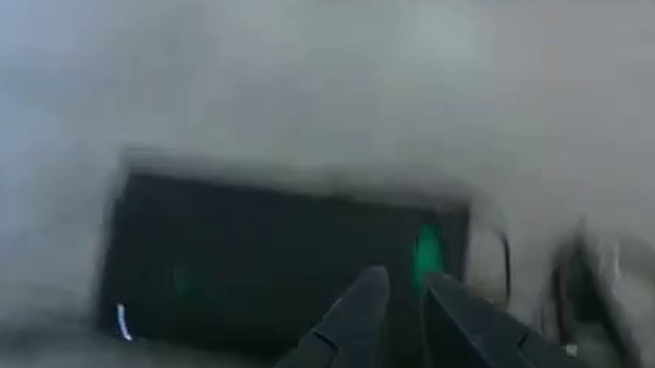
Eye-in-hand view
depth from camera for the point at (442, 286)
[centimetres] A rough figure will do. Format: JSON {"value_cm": 9}
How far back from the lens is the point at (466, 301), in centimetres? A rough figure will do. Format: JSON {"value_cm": 8}
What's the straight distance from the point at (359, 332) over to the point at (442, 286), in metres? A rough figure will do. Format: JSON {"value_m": 0.03}
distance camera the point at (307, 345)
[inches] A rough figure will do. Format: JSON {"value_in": 3}
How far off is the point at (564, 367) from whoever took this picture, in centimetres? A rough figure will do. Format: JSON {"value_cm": 6}
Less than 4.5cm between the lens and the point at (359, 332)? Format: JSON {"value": false}
